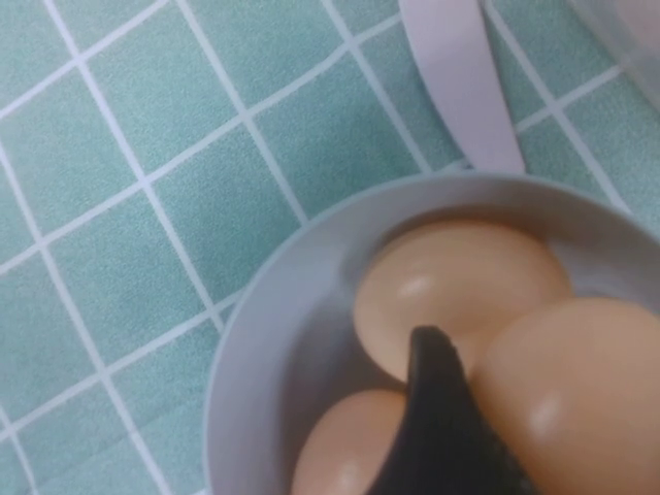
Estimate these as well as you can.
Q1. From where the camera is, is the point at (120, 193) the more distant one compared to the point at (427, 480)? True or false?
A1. true

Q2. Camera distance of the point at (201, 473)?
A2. 8.1 inches

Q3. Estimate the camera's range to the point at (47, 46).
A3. 9.1 inches

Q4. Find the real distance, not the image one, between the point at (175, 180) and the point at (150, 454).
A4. 3.6 inches

